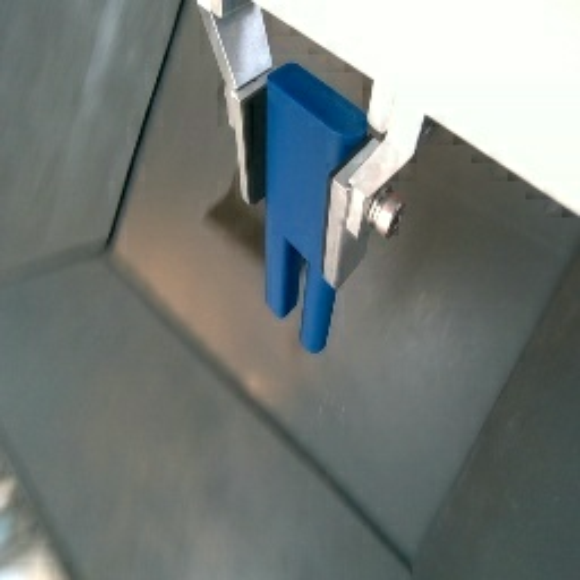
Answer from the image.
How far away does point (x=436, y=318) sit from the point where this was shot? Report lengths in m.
0.330 meters.
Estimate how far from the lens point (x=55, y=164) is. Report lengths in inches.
19.0 inches.
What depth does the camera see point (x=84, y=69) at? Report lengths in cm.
46.0 centimeters.
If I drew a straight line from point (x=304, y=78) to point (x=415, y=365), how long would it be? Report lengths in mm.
270 millimeters.
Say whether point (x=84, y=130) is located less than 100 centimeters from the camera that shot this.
Yes.
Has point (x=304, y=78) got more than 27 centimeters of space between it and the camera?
No.
